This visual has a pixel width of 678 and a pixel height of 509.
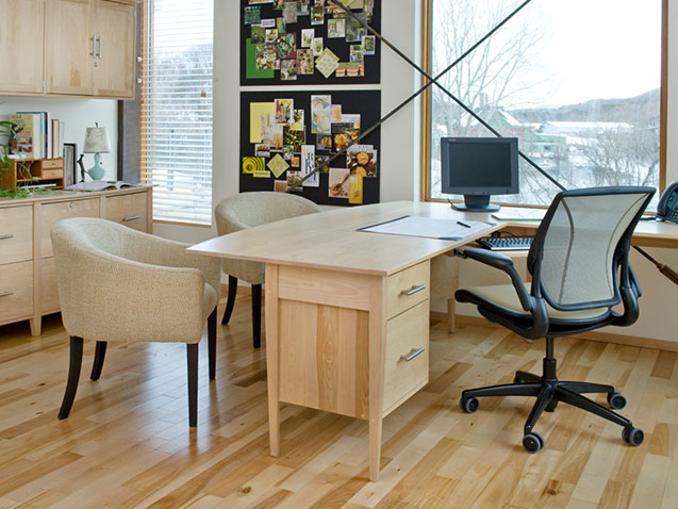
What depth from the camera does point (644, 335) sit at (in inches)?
176

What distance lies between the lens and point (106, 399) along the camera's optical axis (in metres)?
3.49

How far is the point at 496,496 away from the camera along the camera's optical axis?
264 cm

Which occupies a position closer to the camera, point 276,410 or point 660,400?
point 276,410

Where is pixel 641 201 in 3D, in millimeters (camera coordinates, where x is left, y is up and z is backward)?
(-1150, 201, -3035)

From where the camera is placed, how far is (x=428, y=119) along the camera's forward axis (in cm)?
503

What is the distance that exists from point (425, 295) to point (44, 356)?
7.26ft

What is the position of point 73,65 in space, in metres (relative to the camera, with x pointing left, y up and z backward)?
(1.66, 1.18, -4.96)

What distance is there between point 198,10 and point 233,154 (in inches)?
43.8

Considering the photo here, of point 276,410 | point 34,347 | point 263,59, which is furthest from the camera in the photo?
point 263,59

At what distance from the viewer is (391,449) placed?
9.89 feet

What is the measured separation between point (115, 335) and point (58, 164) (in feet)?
7.00

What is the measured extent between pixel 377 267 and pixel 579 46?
103 inches

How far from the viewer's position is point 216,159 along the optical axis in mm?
5651

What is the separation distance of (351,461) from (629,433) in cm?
108

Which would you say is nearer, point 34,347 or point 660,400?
point 660,400

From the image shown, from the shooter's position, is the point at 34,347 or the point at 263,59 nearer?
the point at 34,347

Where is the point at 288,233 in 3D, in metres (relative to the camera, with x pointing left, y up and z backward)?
(0.21, 0.09, -3.37)

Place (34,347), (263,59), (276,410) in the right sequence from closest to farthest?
1. (276,410)
2. (34,347)
3. (263,59)

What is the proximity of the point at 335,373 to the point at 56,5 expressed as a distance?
325cm

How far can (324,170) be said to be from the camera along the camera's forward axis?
5.22 meters

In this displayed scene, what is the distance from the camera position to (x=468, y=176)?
435cm

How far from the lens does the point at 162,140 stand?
19.7ft
